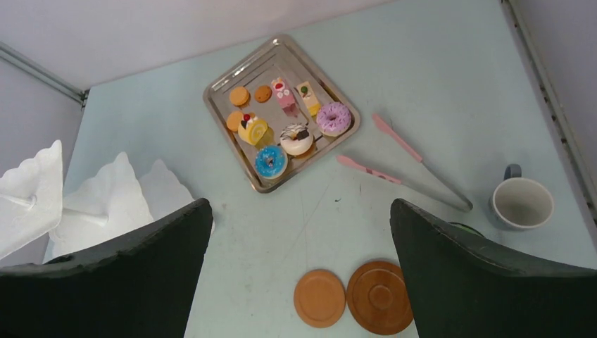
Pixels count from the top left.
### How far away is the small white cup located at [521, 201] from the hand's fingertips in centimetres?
roughly 40.8 centimeters

